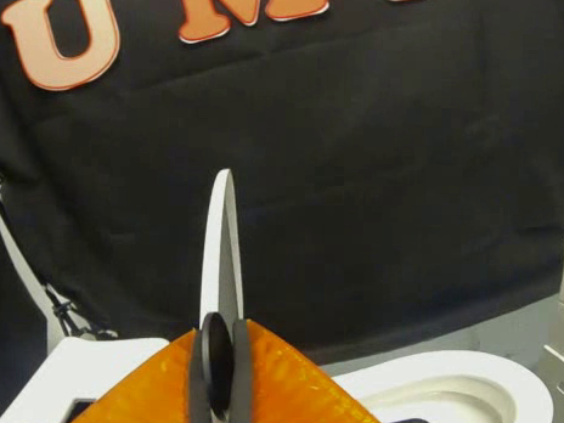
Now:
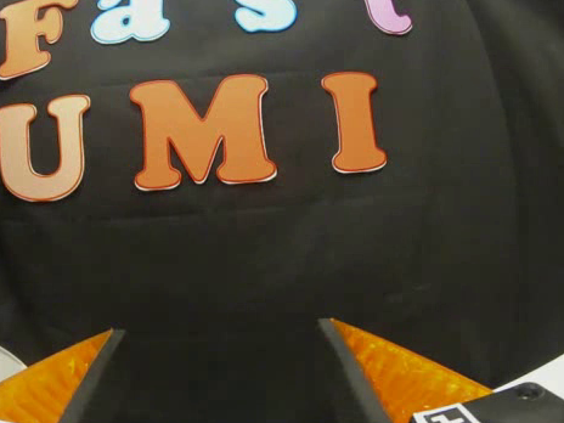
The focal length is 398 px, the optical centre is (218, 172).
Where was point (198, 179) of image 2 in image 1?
[248, 21]
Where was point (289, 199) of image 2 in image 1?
[346, 32]
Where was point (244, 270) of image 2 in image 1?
[319, 116]
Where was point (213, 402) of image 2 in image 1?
[309, 276]
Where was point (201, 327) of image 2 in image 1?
[284, 189]
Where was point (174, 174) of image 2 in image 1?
[221, 20]
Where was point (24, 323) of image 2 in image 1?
[83, 239]
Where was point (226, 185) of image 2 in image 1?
[279, 22]
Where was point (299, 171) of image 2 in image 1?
[349, 3]
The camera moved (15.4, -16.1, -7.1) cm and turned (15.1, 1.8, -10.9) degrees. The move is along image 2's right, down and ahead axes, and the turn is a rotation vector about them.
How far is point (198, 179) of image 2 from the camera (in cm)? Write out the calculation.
In image 1: (248, 21)
Lens distortion: too large to triangulate
Depth ≈ 107.5 cm
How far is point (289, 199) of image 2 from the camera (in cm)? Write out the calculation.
In image 1: (346, 32)
Lens distortion: too large to triangulate
Depth ≈ 107.1 cm
